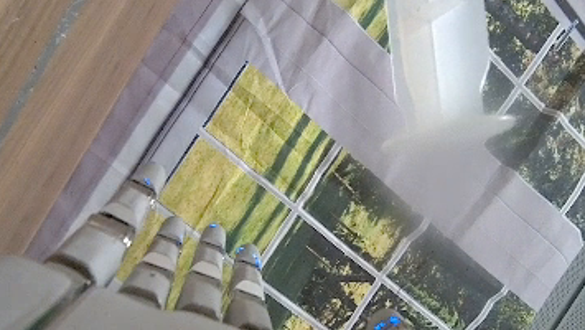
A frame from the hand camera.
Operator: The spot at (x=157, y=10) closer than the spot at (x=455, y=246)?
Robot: yes
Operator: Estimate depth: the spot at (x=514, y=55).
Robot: Somewhere near 27.5 inches.
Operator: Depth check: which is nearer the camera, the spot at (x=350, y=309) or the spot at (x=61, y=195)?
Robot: That's the spot at (x=61, y=195).
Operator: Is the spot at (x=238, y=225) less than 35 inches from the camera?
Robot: yes
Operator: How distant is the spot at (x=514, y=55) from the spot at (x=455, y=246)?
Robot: Around 12.3 inches, point to point.
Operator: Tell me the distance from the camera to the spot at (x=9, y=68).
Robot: Depth: 10.6 inches.
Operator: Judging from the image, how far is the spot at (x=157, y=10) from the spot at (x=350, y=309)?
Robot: Best guess: 20.9 inches.
